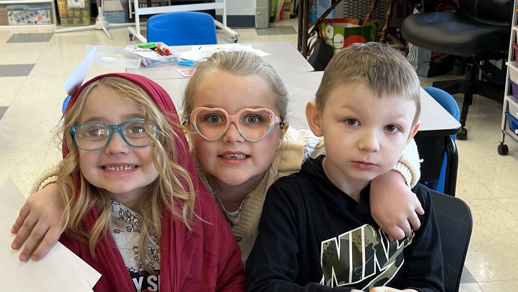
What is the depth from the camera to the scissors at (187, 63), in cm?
246.9
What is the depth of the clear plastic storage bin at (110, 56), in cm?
245.7
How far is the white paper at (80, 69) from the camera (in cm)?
101.2
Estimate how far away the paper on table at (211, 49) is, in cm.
260.2
